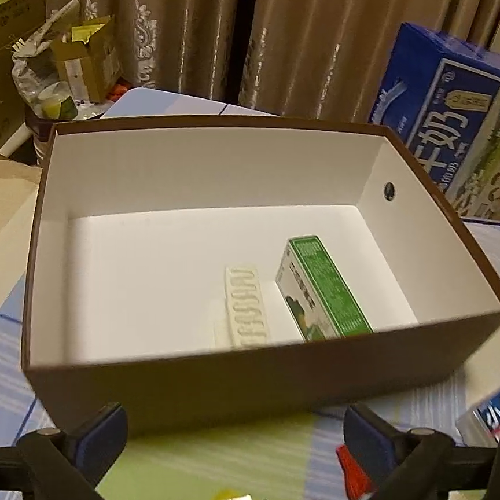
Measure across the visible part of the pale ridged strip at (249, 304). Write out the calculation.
Physical size ≈ 3.0 cm
Edges: (226, 308), (263, 303)
Size in the image = √((263 − 226)² + (308 − 303)²) = 37 px
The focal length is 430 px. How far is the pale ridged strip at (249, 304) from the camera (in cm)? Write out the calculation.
Distance = focal length × physical size / size in the image = 430 × 3.0 / 37 = 34.9 cm
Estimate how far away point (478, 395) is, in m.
0.375
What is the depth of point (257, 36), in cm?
128.0
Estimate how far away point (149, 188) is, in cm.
42.7
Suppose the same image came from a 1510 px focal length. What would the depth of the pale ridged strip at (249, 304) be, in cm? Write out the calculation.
Distance = focal length × physical size / size in the image = 1510 × 3.0 / 37 = 122.4 cm
